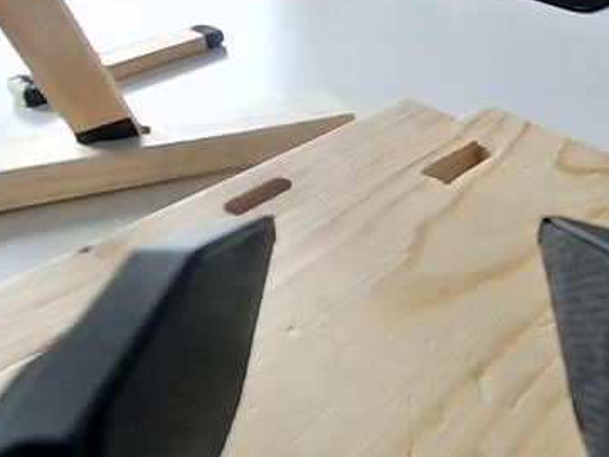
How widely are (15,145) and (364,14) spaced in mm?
288

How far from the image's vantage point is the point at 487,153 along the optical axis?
0.216 metres

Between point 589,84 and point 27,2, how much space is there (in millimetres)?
307

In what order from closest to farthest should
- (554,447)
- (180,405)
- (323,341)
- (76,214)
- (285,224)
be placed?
(180,405) < (554,447) < (323,341) < (285,224) < (76,214)

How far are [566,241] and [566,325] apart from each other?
0.049 feet

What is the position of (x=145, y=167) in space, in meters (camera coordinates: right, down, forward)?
(-0.071, -0.028, 0.249)

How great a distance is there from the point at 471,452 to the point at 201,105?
0.254 m

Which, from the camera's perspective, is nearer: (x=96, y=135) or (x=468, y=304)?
(x=468, y=304)

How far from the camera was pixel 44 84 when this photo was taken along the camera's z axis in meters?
0.233

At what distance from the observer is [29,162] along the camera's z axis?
0.792 ft

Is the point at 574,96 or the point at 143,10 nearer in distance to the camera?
the point at 574,96

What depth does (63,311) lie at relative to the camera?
0.168 meters

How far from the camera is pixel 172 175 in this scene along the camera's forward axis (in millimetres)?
253

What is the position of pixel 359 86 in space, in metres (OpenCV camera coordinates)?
(0.035, -0.092, 0.325)

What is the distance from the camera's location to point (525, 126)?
228mm

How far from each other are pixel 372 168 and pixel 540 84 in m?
0.178

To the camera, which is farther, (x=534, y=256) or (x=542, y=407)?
(x=534, y=256)

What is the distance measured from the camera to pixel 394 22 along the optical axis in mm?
409

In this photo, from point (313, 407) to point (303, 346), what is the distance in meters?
0.019

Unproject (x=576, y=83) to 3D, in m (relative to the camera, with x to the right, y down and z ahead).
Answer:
(0.180, -0.097, 0.313)

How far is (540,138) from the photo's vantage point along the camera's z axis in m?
0.219

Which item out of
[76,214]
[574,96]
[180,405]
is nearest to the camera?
[180,405]

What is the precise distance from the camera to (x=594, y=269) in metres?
0.072
